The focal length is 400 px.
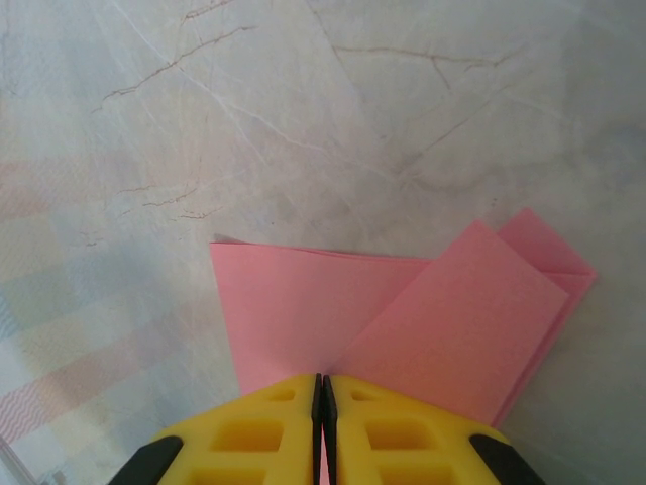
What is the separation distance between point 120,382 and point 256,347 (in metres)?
0.11

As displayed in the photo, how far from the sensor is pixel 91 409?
225 mm

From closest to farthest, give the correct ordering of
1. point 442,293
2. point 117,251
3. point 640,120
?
point 640,120 → point 442,293 → point 117,251

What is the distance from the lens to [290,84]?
73 millimetres

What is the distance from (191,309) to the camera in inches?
4.74

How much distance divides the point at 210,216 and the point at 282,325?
3.3 cm

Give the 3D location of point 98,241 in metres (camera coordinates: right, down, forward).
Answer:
(-0.082, -0.001, 0.147)

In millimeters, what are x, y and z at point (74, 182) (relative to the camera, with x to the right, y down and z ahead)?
(-89, -23, 144)

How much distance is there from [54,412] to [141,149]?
27.5cm

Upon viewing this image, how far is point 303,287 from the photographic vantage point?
0.286ft

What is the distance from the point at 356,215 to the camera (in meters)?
0.07

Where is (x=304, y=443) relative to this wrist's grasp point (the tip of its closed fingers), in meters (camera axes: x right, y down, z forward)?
(-0.004, -0.004, -0.032)

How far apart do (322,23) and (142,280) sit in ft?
0.34

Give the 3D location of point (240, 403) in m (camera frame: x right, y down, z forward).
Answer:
(-0.015, 0.030, 0.074)

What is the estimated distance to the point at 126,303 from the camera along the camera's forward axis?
0.488ft

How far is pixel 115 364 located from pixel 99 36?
0.13 meters

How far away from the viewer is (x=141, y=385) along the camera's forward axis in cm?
16.5

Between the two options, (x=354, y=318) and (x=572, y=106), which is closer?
(x=572, y=106)

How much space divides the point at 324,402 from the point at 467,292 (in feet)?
0.14

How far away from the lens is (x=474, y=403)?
7.0 centimetres

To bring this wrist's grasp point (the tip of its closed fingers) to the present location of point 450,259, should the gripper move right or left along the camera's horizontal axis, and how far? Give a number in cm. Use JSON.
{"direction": "right", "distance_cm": 2.0}

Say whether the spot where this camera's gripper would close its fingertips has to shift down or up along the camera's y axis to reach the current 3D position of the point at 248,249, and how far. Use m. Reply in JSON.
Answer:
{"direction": "up", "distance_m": 0.034}

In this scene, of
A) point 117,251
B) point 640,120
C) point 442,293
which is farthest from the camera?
point 117,251

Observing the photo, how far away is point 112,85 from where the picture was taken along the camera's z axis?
0.358ft

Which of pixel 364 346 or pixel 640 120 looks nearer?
pixel 640 120

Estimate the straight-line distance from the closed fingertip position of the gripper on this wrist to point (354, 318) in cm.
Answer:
2.4

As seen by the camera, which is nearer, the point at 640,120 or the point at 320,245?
the point at 640,120
